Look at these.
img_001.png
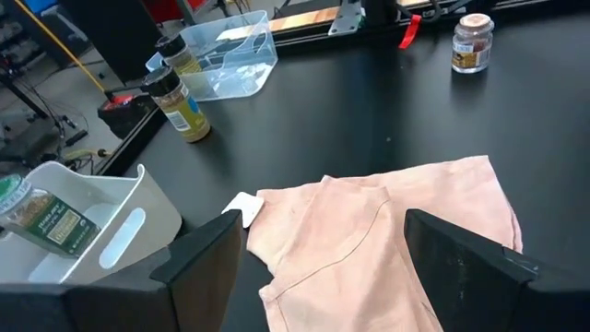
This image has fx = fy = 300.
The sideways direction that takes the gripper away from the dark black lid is right.
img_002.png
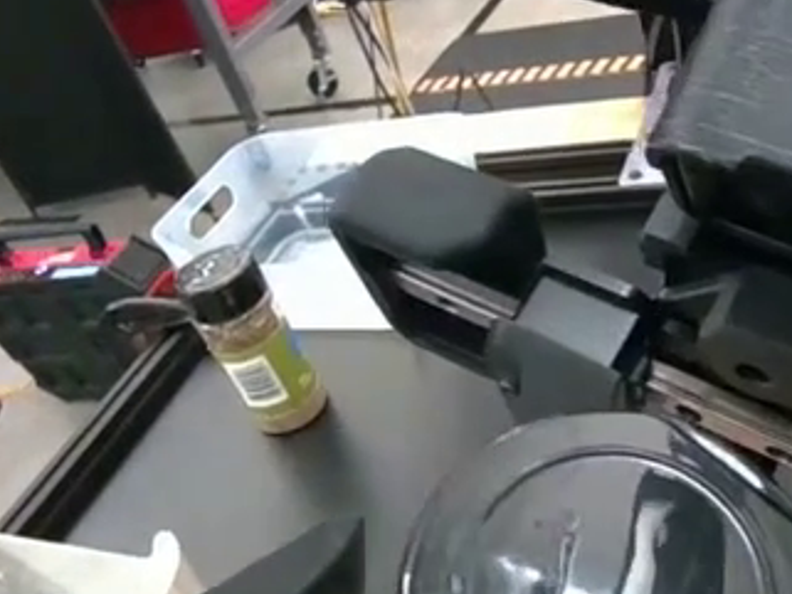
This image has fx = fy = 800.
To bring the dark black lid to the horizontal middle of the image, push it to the left.
